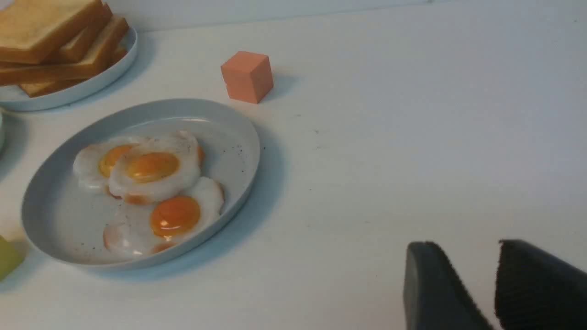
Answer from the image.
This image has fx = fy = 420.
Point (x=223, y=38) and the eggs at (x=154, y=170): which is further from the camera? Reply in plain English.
Point (x=223, y=38) is farther.
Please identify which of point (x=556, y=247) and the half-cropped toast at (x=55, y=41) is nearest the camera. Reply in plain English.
The nearer one is point (x=556, y=247).
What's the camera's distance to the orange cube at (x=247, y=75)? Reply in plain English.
Estimated at 39.2 cm.
